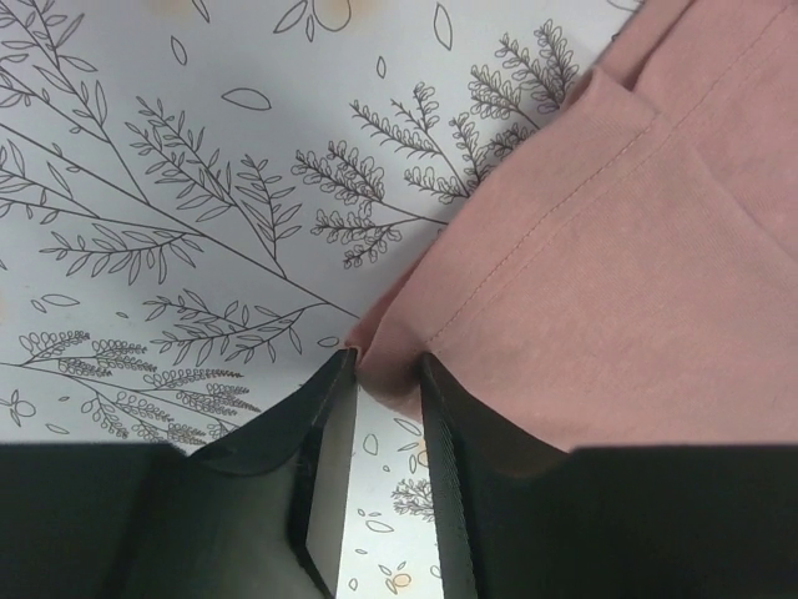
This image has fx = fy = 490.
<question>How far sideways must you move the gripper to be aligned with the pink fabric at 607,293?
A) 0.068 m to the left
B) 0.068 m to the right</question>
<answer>B</answer>
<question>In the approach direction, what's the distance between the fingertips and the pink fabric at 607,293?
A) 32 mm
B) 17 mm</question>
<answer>B</answer>
